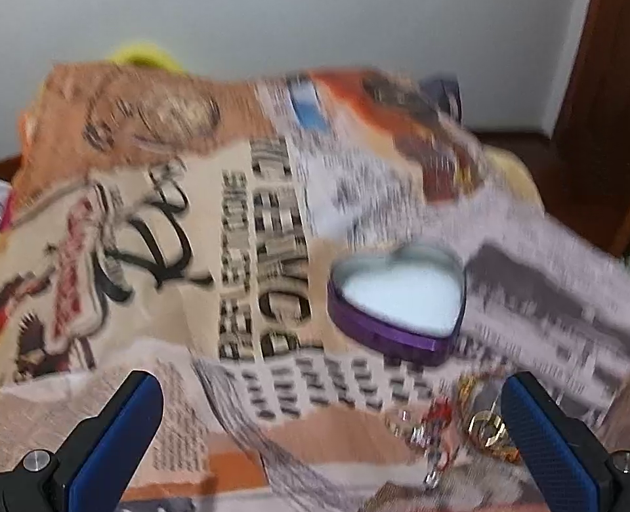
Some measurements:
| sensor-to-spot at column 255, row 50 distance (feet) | 4 |
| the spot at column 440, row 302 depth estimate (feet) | 1 |
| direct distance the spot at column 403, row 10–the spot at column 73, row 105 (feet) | 4 |
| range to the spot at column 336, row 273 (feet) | 1 |
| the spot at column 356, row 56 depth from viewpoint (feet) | 5 |
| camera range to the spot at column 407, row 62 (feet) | 5 |
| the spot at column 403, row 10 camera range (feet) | 4 |
